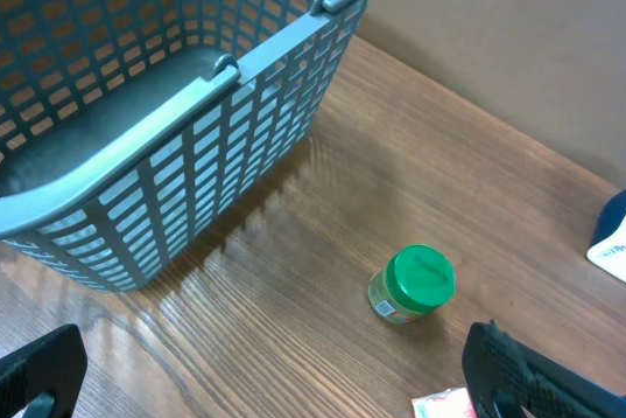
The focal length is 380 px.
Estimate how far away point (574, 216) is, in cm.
55.0
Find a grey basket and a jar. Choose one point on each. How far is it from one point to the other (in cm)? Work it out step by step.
Grey basket: at (103, 112), depth ≈ 50.6 cm
Jar: at (413, 285), depth ≈ 37.4 cm
Offset across the image ≈ 42.2 cm
Depth offset = 50.6 - 37.4 = 13.2 cm
Total distance = sqrt(offset across the image^2 + depth offset^2) = sqrt(42.2^2 + 13.2^2) = 44.2 cm
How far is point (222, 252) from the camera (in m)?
0.46
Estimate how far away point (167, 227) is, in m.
0.32
